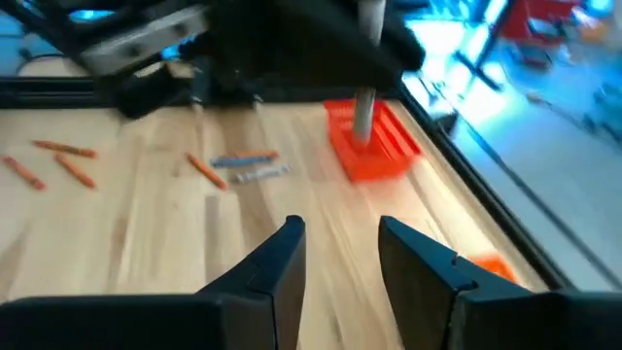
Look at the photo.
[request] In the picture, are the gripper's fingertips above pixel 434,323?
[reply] yes
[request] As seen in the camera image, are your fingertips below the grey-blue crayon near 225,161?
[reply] yes
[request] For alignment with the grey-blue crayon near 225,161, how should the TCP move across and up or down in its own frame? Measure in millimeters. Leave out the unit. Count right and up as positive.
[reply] -150, -93
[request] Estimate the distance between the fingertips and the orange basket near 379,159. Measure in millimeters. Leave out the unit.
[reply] 356
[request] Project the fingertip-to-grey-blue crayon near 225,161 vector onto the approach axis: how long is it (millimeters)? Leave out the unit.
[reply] 356
